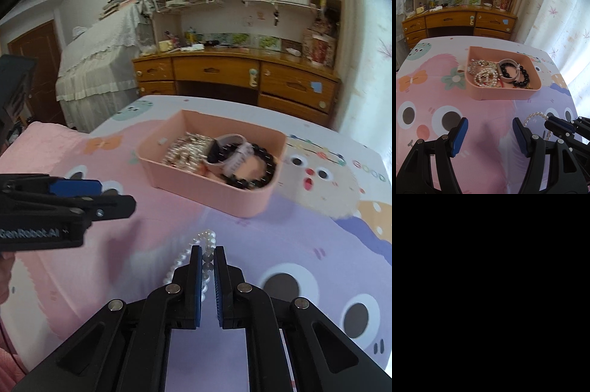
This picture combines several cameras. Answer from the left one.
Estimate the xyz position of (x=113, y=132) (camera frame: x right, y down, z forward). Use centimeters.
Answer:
(-18.6, -14.4, 37.3)

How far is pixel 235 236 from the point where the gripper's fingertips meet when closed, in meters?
0.070

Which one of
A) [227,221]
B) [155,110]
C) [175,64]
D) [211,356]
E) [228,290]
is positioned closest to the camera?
[228,290]

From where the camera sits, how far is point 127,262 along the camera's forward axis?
18.2 centimetres

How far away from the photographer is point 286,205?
0.672 feet

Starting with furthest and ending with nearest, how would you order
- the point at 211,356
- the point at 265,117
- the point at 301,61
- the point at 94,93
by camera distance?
the point at 94,93
the point at 301,61
the point at 265,117
the point at 211,356

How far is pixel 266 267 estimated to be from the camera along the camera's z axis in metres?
0.162

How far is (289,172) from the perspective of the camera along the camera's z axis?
0.239 meters

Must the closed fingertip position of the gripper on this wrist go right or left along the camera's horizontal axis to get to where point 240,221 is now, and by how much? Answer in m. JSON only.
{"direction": "right", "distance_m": 0.041}

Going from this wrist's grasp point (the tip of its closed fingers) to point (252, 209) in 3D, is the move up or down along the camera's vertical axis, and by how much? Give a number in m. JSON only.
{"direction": "up", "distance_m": 0.030}

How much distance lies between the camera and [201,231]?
0.197m

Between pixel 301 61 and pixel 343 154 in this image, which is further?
pixel 301 61

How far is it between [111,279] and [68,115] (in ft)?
8.178

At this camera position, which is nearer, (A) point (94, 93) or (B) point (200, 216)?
(B) point (200, 216)

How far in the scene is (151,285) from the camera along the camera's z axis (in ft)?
0.538

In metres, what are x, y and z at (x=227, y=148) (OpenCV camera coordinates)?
(0.045, -0.069, 0.260)

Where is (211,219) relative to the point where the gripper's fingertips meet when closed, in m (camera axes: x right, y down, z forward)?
(0.009, -0.018, 0.078)

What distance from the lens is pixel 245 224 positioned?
0.642 ft

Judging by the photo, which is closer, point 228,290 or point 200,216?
point 228,290

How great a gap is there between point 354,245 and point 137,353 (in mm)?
240

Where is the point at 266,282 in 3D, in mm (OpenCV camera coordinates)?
(67, 81, 153)

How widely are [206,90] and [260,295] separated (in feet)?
3.398

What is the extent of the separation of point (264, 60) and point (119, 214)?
834mm

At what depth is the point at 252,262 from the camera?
167mm

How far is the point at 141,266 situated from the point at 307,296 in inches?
6.75

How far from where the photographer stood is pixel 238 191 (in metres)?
0.169

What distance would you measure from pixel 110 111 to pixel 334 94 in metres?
1.511
